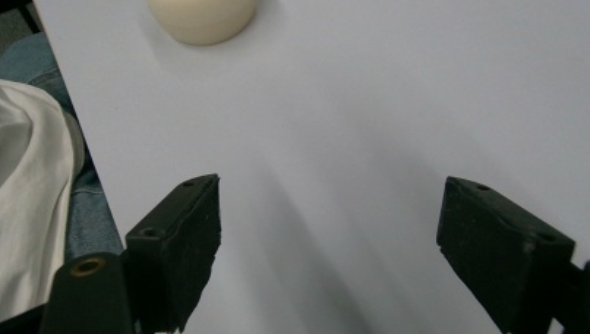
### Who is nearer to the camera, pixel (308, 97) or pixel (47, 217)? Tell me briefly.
I'd say pixel (308, 97).

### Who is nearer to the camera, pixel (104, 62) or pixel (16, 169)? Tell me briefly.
I'd say pixel (104, 62).

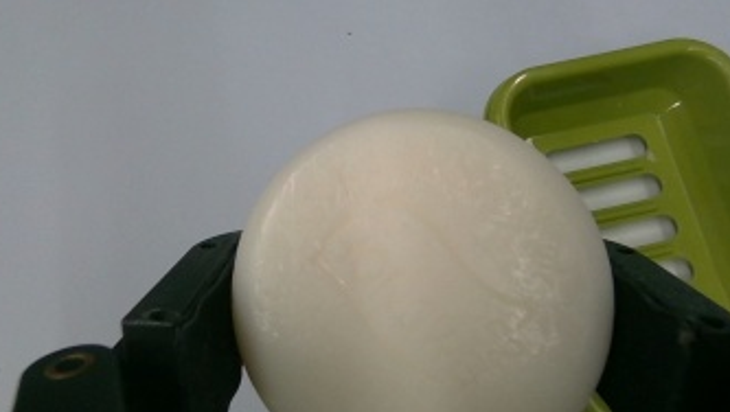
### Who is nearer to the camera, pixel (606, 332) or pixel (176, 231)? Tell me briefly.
I'd say pixel (606, 332).

